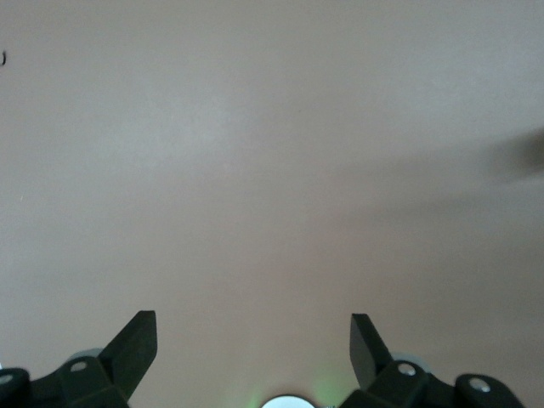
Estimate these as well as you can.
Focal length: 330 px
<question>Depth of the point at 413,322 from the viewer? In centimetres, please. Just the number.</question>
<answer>68.6</answer>
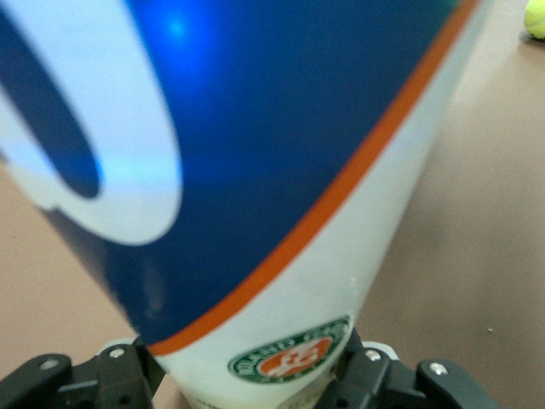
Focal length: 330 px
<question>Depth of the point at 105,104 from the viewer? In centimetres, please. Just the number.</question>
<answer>4.6</answer>
